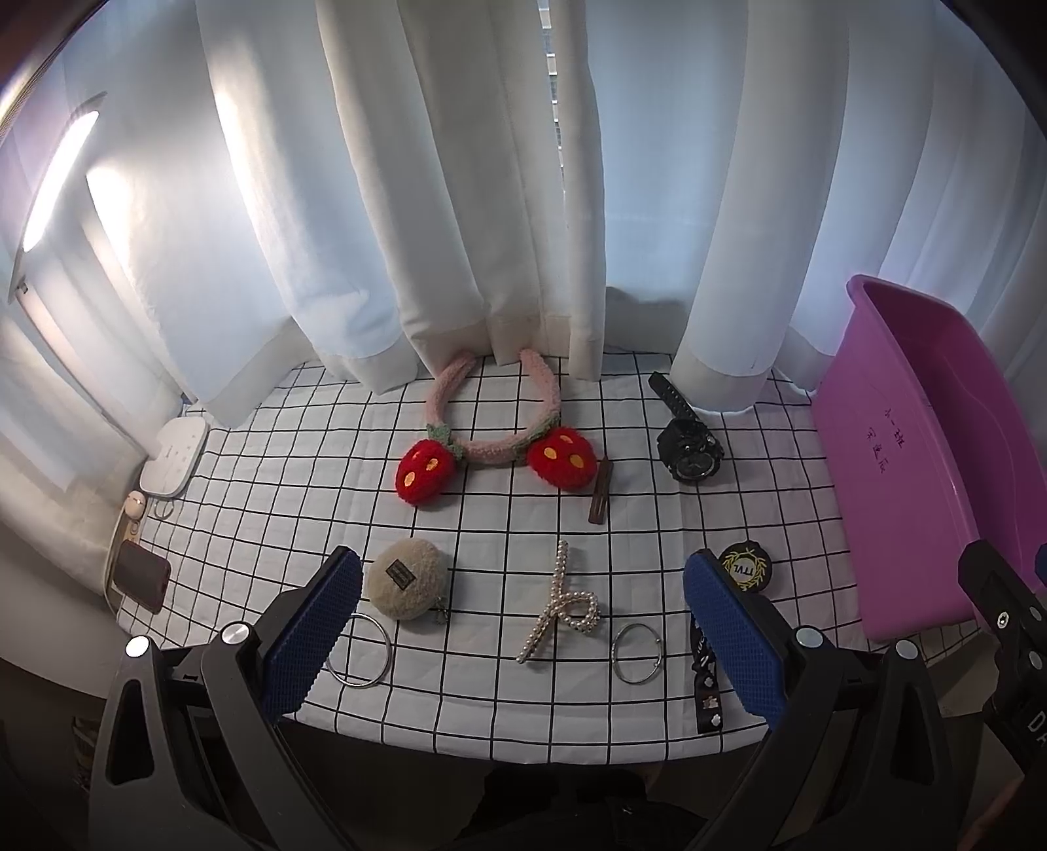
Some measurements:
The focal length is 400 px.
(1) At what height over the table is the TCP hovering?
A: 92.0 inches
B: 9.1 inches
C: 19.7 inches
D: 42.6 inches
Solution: B: 9.1 inches
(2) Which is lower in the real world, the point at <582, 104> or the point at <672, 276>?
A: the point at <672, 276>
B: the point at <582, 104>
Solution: A: the point at <672, 276>
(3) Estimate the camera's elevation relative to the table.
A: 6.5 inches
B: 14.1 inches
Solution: B: 14.1 inches
